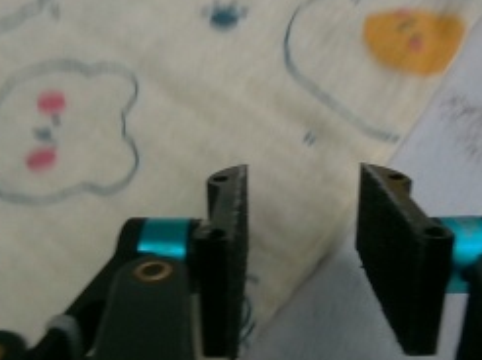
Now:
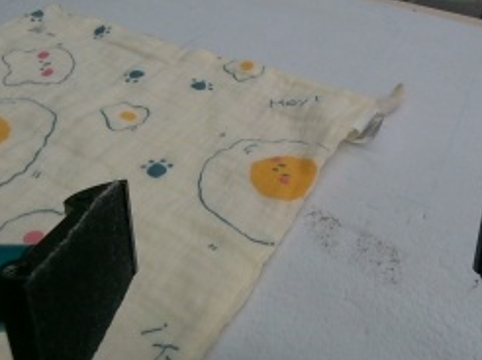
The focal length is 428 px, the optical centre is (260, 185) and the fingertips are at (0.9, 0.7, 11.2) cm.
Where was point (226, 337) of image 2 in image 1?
[327, 272]
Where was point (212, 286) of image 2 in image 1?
[308, 196]
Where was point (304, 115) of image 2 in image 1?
out of view
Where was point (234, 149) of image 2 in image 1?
out of view
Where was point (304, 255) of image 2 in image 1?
[441, 162]
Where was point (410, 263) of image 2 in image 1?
out of view
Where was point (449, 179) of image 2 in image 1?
out of view
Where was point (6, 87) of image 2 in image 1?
out of view
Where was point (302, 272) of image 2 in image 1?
[439, 188]
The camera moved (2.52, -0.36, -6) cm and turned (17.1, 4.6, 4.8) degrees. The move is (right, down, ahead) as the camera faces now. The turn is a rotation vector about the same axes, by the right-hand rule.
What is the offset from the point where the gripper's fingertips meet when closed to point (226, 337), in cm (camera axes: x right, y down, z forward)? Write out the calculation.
Match in image 1: (327, 272)
Lens distortion: small
With the camera's turn undone = (327, 272) rotated by (-17.1, -4.6, -4.8) degrees = (311, 411)
Shift in x = 311 - 226 = 85 px
Pixels from centre = 311 - 260 = 51 px
Depth = (focal length * move right - pixels from centre * move ahead) / shift = (428 * 2.52 - 51 * (-6)) / 85 = (1078.56 - (-306)) / 85 = 1384.56 / 85 = 16.3 cm
Right of the camera = (x - centre x) * depth / focal length = (226 - 260) * 16.3 / 428 = -1.3 cm
Down from the camera = (y - centre y) * depth / focal length = (337 - 185) * 16.3 / 428 = 5.8 cm
Offset = (right, down, depth) - fingertips = (-1.3, 5.8, 16.3) - (0.9, 0.7, 11.2) = (-2.2, 5.1, 5.1) cm
Between the fingers? no
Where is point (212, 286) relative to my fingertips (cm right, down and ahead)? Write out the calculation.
Match in image 1: (308, 196)
Lens distortion: small
With the camera's turn undone = (308, 196) rotated by (-17.1, -4.6, -4.8) degrees = (281, 325)
Shift in x = 281 - 212 = 69 px
Pixels from centre = 281 - 260 = 21 px
Depth = (focal length * move right - pixels from centre * move ahead) / shift = (428 * 2.52 - 21 * (-6)) / 69 = (1078.56 - (-126)) / 69 = 1204.56 / 69 = 17.5 cm
Right of the camera = (x - centre x) * depth / focal length = (212 - 260) * 17.5 / 428 = -2.0 cm
Down from the camera = (y - centre y) * depth / focal length = (286 - 185) * 17.5 / 428 = 4.1 cm
Offset = (right, down, depth) - fingertips = (-2.0, 4.1, 17.5) - (0.9, 0.7, 11.2) = (-2.9, 3.4, 6.3) cm
Between the fingers? no
